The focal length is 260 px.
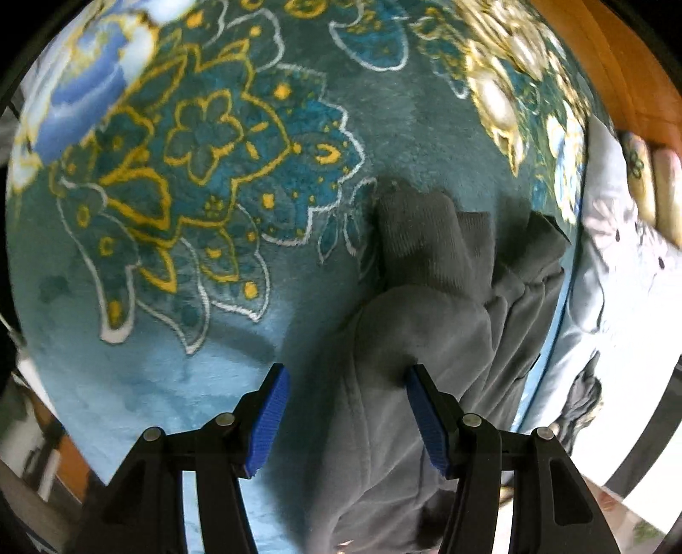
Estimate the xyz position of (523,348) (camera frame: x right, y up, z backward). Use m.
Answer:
(0.187, -0.054, -0.221)

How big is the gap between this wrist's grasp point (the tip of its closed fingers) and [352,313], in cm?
2.8

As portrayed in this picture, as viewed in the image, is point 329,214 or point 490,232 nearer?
point 329,214

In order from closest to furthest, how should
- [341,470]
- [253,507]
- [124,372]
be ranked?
[124,372]
[341,470]
[253,507]

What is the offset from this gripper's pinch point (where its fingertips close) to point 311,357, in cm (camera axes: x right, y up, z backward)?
(-1.6, 0.3, -0.4)

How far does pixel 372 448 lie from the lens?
0.123 meters

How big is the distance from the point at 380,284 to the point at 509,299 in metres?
0.118

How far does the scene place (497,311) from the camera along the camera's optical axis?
0.560 feet

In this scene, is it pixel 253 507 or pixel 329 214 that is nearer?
pixel 329 214

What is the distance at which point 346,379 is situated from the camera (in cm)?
11.8

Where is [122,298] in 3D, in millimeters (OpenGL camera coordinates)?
(-99, -1, -87)

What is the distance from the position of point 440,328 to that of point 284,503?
18.1 cm

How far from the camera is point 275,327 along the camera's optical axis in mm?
121

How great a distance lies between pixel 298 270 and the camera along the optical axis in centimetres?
11.9

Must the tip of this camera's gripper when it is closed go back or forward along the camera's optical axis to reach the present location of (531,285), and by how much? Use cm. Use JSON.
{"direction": "forward", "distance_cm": 4.6}

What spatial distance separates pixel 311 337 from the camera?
131 mm

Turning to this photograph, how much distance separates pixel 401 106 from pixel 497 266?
133 mm

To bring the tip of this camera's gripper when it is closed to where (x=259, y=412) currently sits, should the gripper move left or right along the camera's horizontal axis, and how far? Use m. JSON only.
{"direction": "left", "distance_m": 0.028}

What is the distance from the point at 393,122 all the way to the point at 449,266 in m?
0.085

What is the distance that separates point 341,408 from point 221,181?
11.6 cm

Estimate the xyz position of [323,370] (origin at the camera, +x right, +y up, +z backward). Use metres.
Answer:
(-0.010, -0.039, -0.136)

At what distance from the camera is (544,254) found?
0.153 m

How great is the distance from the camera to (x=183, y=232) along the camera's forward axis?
9.3 cm

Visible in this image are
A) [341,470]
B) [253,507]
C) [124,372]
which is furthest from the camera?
[253,507]

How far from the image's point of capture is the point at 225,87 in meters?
0.078

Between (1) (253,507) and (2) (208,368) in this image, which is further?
(1) (253,507)

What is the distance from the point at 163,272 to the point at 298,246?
6.2 centimetres
